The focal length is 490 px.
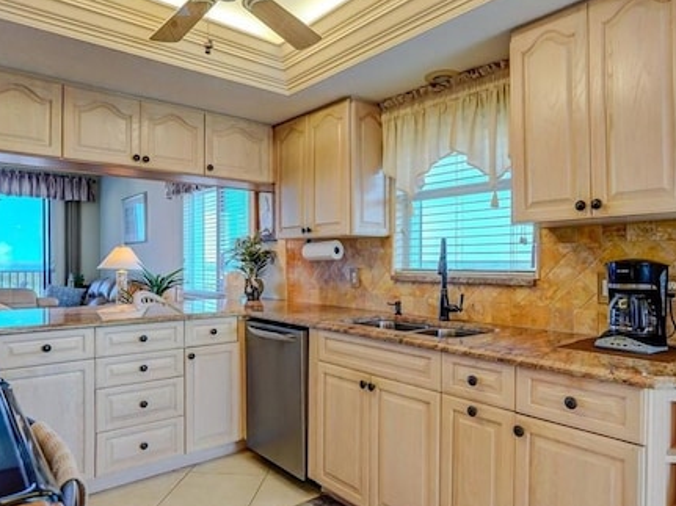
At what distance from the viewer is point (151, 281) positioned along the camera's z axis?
4.09 m

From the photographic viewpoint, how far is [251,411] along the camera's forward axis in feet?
9.86

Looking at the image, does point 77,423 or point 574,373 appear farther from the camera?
point 77,423

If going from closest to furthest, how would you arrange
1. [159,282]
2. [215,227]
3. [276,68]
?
1. [276,68]
2. [159,282]
3. [215,227]

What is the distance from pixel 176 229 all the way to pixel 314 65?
3.76m

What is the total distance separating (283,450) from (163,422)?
2.29 ft

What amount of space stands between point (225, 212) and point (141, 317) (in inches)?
88.5

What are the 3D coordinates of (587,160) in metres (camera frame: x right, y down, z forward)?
(0.95, -0.35, 1.84)

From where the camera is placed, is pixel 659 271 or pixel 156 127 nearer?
pixel 659 271

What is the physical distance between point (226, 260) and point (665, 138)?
3.83 metres

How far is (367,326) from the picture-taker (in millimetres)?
2421

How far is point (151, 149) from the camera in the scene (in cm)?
304

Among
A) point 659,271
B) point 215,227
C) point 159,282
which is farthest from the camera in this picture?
point 215,227

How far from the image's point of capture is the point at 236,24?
2.63 metres

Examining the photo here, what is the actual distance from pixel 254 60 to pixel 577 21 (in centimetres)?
163

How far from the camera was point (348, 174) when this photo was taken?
2976 millimetres

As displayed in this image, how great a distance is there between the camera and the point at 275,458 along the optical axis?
279 cm

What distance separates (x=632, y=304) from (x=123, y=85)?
8.96ft

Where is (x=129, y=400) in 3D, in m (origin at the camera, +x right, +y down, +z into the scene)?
(-1.13, 0.80, 2.71)

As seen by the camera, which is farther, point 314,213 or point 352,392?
point 314,213

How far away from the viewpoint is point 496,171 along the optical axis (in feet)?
7.98

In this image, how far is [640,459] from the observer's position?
134cm

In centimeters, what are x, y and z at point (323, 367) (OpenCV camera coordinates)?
(-7, 58, 250)
